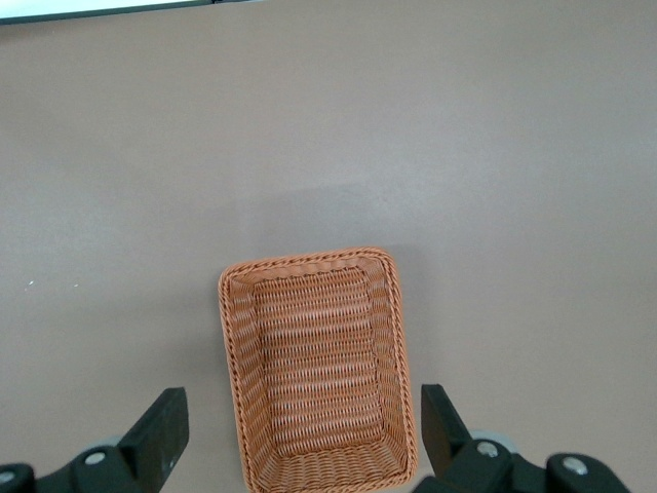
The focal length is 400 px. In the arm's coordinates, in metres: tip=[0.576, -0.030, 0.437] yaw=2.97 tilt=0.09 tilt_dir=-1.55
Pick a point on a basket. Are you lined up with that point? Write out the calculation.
Basket: pixel (313, 331)
Spot straight below the gripper: (326, 279)
Gap right in the image: about -0.019 m
Gap up in the image: about -0.077 m
Image right, in the arm's axes = (cos(yaw), sin(yaw)) = (cos(2.97), sin(2.97)) = (-0.985, 0.171)
Image up, in the arm's axes = (-sin(yaw), cos(yaw)) = (-0.171, -0.985)
Move = gap right * image right + gap up * image up = -0.019 * (-0.985, 0.171) + (-0.077) * (-0.171, -0.985) = (0.032, 0.073) m
New position = tip + move = (0.576, -0.030) + (0.032, 0.073) = (0.608, 0.043) m
Distance to move = sqrt(0.032^2 + 0.073^2) = 0.080 m
Lined up (within 0.02 m)? 0.080 >= 0.02, so no
